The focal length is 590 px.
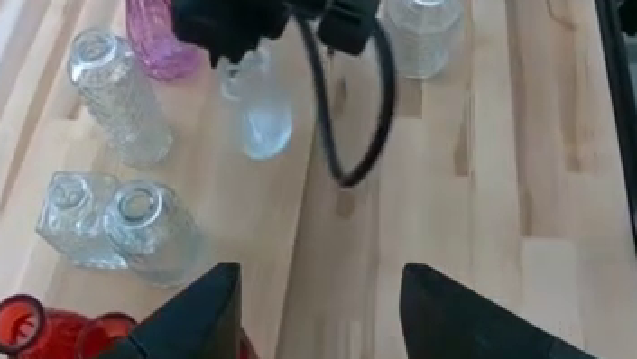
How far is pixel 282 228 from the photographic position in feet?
1.603

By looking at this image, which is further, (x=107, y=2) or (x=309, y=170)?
(x=107, y=2)

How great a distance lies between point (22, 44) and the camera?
0.658 m

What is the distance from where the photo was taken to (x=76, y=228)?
412 millimetres

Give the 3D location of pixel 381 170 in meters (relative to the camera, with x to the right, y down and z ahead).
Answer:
(0.059, -0.008, 0.563)

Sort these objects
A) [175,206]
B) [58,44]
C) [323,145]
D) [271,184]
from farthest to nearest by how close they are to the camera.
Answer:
[58,44], [323,145], [271,184], [175,206]

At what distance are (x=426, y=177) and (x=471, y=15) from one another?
0.701 ft

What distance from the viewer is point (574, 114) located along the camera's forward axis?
58.8 centimetres

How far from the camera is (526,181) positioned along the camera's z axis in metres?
0.554

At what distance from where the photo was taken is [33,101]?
615 mm

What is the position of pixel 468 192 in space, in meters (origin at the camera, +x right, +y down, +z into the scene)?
(0.137, 0.012, 0.550)

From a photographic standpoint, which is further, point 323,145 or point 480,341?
point 323,145

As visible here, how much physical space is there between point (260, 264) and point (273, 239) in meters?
0.024

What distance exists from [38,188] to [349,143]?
0.312m

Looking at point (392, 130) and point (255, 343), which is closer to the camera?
point (255, 343)

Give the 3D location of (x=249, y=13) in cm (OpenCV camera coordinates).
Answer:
(-3.9, -9.3, 32.8)

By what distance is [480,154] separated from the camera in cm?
56.9

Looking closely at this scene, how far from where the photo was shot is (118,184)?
427 millimetres

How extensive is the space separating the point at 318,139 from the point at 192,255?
185 millimetres

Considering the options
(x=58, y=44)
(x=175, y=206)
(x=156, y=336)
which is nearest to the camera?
(x=156, y=336)

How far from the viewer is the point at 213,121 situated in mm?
543

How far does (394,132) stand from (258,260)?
0.198m

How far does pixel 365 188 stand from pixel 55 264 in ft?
0.976
